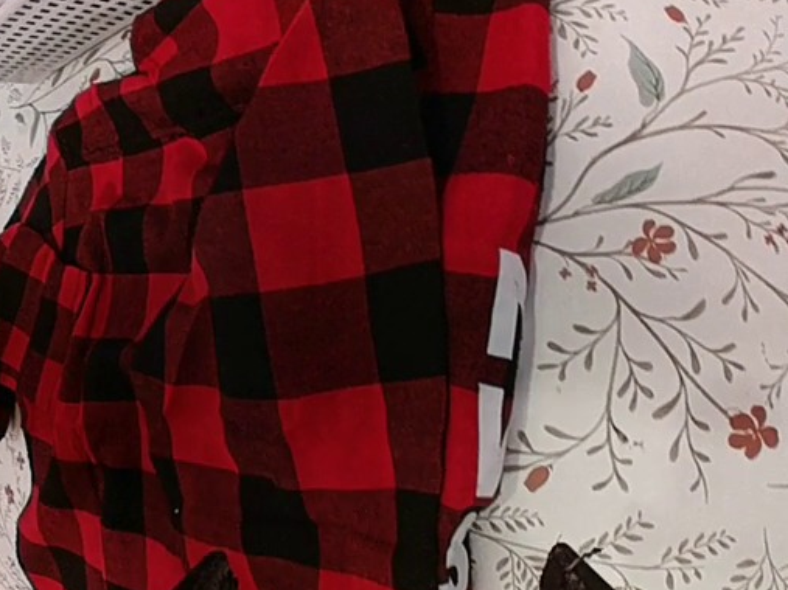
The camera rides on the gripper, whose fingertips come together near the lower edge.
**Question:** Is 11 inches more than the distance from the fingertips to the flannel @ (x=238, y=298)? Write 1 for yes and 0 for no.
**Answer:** 1

